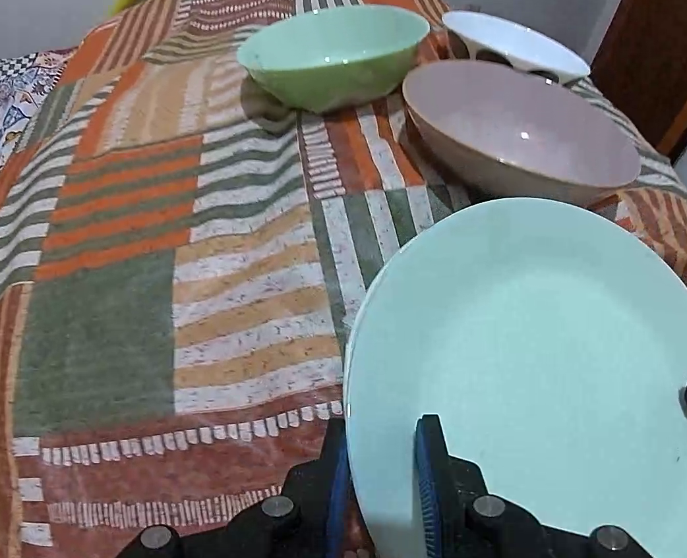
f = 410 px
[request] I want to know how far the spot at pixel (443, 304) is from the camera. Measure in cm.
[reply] The range from the camera to the spot at pixel (443, 304) is 13.5 cm.
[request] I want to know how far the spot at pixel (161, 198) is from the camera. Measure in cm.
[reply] The range from the camera to the spot at pixel (161, 198) is 24.2 cm.
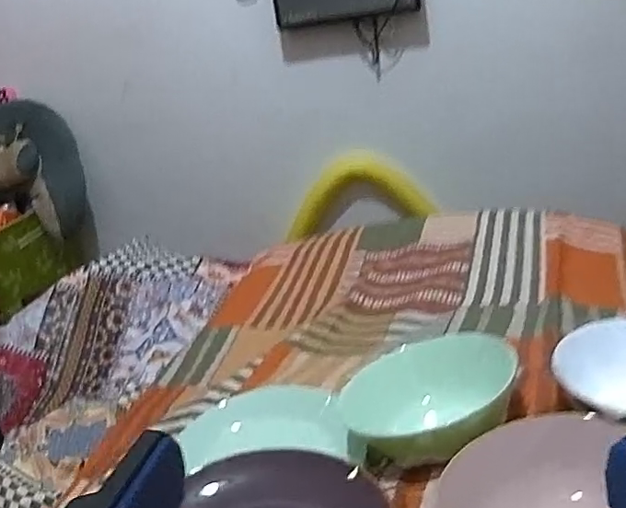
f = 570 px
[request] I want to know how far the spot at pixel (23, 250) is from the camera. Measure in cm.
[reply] The range from the camera to the spot at pixel (23, 250) is 155.1 cm.
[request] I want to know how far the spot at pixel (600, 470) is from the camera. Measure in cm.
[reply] The range from the camera to the spot at pixel (600, 470) is 31.6 cm.
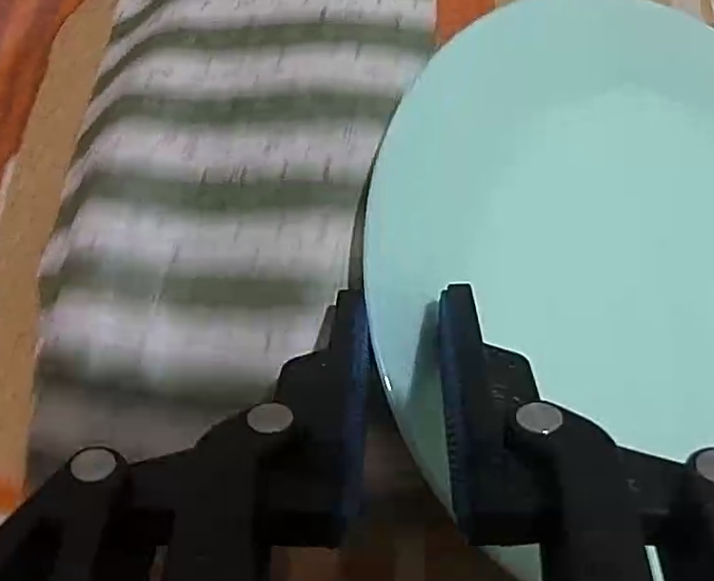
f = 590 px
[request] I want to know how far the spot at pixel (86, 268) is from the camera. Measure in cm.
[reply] The range from the camera to the spot at pixel (86, 268) is 13.6 cm.
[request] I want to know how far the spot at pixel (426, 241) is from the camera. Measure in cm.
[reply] The range from the camera to the spot at pixel (426, 241) is 12.9 cm.
